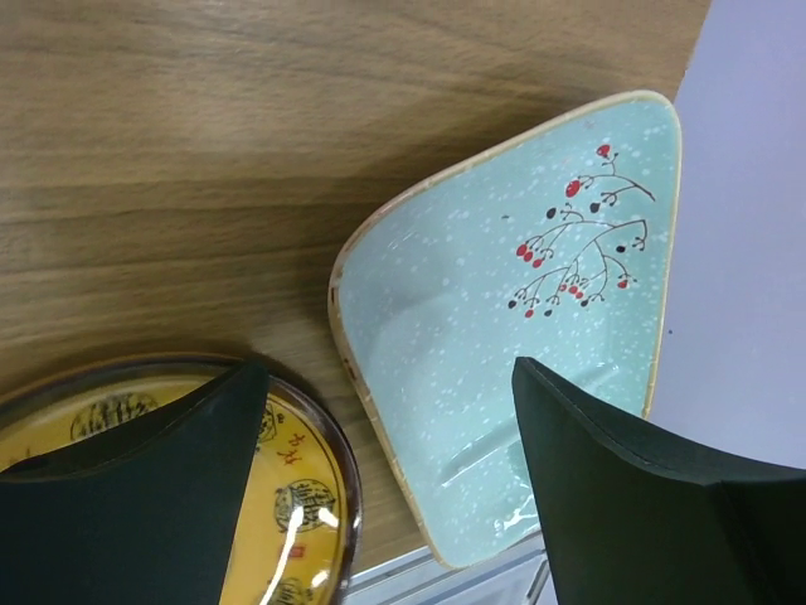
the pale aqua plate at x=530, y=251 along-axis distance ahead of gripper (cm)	5.2
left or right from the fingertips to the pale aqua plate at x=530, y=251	right
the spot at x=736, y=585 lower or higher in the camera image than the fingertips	lower
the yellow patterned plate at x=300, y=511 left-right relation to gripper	left
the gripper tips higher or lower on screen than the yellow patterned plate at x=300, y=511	higher
